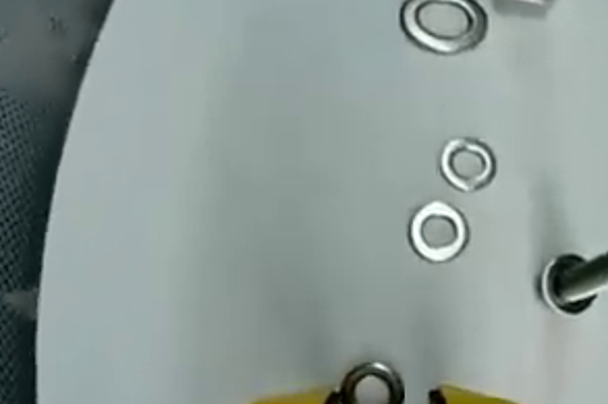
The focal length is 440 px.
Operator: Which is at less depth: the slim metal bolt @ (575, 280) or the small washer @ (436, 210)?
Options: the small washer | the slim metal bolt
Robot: the slim metal bolt
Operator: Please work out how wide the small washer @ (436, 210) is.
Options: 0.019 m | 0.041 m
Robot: 0.019 m
